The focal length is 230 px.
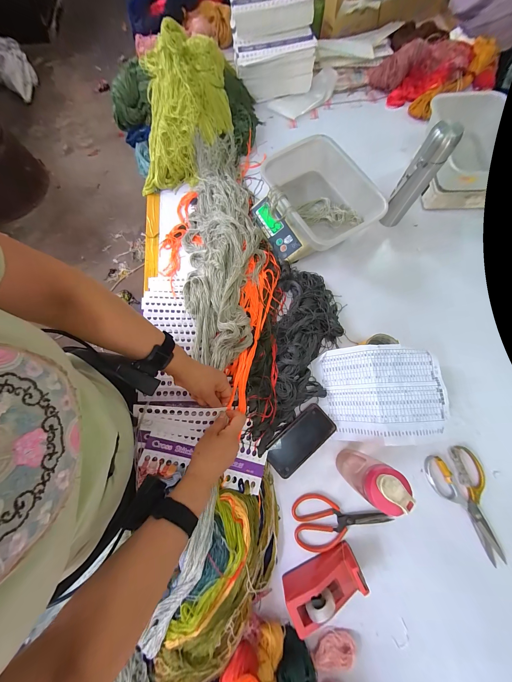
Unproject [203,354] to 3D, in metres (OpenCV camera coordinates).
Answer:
(-0.122, 0.031, 0.544)

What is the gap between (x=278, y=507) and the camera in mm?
508

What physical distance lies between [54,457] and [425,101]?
1261 millimetres

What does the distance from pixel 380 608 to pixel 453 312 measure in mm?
707

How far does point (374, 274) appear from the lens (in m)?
0.670

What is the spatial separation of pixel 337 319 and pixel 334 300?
0.195ft

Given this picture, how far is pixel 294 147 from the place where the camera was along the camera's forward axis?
1.856ft

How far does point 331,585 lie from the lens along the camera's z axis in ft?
1.408

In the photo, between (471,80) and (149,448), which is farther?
(471,80)

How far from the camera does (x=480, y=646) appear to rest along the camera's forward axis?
0.443 m

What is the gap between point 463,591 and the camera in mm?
464

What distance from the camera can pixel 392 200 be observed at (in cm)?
61.1

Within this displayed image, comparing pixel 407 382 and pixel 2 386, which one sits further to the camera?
pixel 407 382

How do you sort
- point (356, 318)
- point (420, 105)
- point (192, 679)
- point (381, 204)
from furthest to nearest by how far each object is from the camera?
point (420, 105), point (356, 318), point (381, 204), point (192, 679)

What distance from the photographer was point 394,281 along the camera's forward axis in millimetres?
667

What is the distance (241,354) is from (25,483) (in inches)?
16.13

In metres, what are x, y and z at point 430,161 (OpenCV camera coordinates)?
(0.383, -0.395, 0.509)

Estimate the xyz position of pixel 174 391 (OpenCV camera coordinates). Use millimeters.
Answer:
(-178, 109, 504)

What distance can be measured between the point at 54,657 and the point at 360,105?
4.446 ft

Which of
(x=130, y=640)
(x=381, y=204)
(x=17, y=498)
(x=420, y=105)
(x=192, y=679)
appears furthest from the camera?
(x=420, y=105)

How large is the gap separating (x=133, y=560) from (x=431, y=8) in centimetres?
177.6

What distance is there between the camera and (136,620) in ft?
0.813

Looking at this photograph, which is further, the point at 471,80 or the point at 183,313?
the point at 471,80
